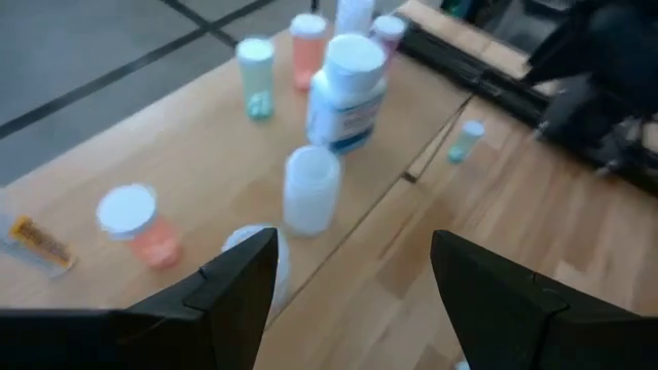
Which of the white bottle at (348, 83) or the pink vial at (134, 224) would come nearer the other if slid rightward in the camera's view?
The pink vial
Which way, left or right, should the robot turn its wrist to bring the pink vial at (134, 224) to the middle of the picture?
Left
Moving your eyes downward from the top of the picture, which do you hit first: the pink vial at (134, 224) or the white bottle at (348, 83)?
The white bottle
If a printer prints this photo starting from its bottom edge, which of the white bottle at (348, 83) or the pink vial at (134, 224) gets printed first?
The pink vial
